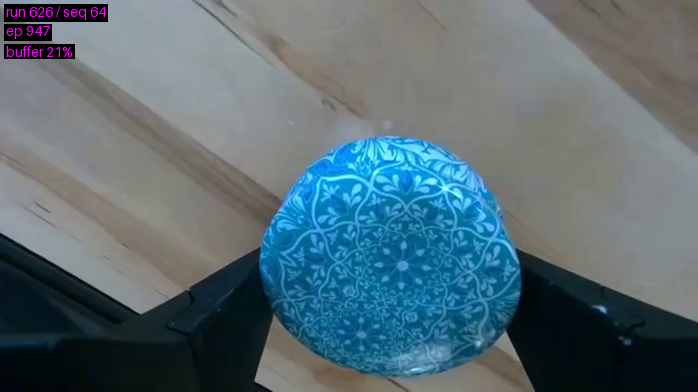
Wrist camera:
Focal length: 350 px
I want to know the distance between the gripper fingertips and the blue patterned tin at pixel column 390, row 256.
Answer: 3.3 centimeters.
